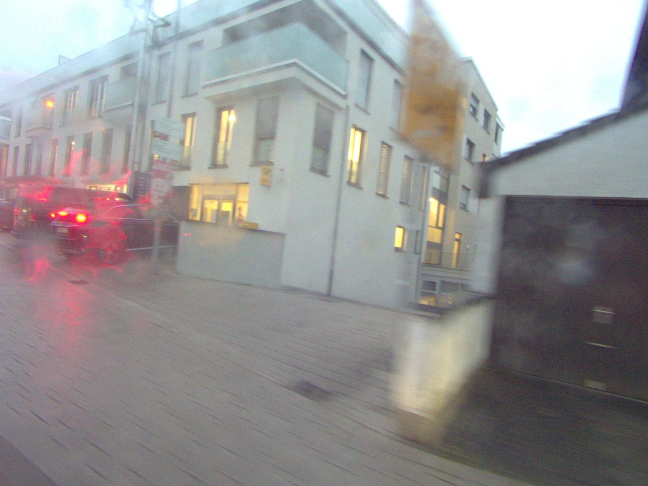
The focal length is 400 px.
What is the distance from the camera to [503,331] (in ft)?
17.6

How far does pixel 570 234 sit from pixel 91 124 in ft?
85.3

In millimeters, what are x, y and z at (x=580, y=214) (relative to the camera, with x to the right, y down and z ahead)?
(3242, -340, 5057)

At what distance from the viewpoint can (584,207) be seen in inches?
197

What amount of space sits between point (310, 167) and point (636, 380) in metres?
11.7

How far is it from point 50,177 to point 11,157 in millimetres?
8188

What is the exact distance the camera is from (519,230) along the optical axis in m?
5.40

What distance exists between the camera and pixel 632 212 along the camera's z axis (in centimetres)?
477

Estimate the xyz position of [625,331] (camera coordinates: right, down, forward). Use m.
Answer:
(3.62, 1.02, 4.75)

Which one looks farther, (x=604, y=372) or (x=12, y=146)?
(x=12, y=146)

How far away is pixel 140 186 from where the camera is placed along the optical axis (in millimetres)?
18858

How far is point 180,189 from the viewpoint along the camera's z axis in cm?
1777

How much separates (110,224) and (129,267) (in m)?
1.17

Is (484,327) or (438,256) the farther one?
(438,256)

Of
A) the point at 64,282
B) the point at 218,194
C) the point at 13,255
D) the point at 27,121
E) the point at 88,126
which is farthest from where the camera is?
the point at 27,121

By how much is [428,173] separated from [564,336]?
105 inches

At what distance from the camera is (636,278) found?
4.72m

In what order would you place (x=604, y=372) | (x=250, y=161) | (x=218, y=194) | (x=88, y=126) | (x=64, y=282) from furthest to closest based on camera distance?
(x=88, y=126)
(x=218, y=194)
(x=250, y=161)
(x=64, y=282)
(x=604, y=372)

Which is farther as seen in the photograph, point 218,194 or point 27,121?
point 27,121

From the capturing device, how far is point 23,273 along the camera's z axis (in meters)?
8.85

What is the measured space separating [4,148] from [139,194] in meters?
22.2

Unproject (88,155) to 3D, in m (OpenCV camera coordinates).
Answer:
(-14.32, -5.08, 24.48)

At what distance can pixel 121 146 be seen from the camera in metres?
21.4
